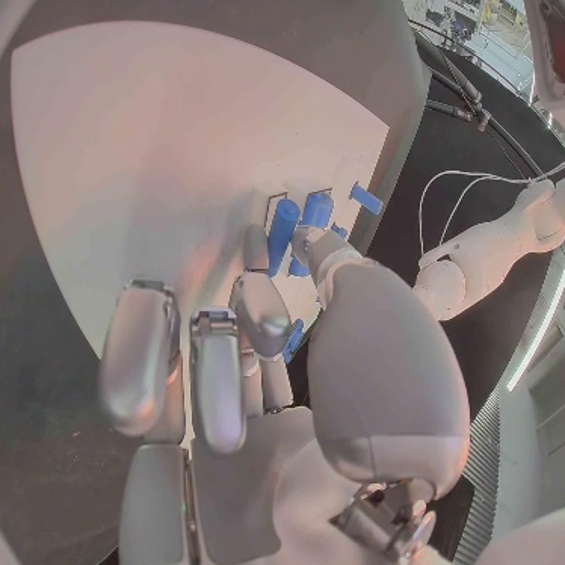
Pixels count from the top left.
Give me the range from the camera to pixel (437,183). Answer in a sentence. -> Seen from the camera, pixel (437,183) lies at a depth of 525 mm.
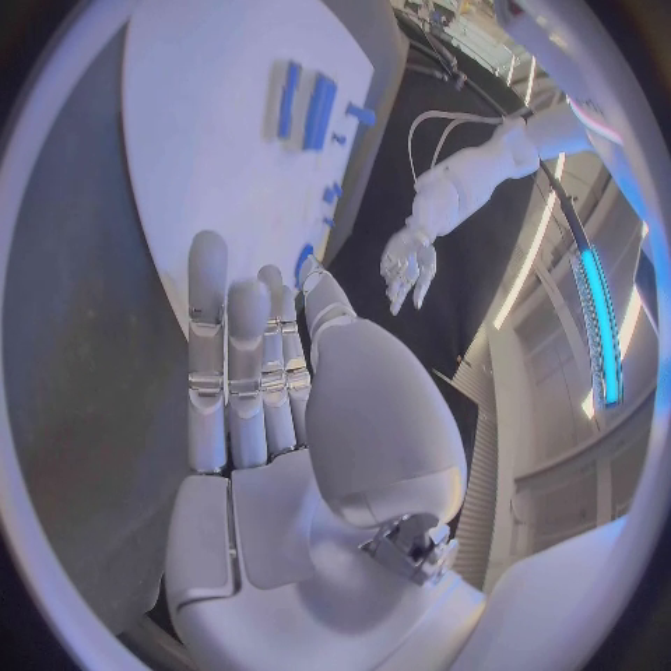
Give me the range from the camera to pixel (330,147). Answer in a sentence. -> Seen from the camera, pixel (330,147) lies at a depth of 210 mm.
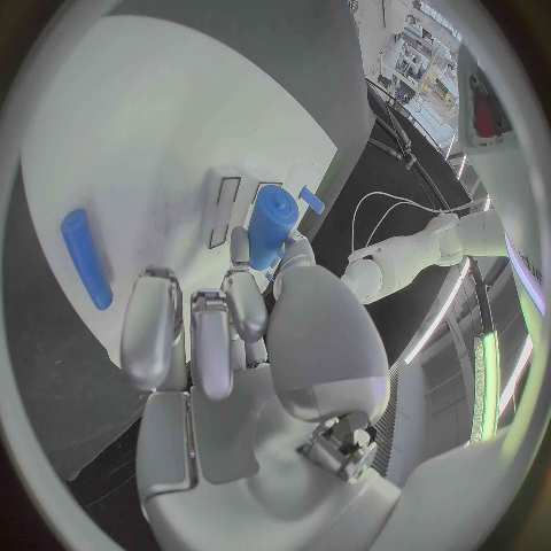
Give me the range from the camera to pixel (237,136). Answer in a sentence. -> Seen from the camera, pixel (237,136) lies at a depth of 93 mm.
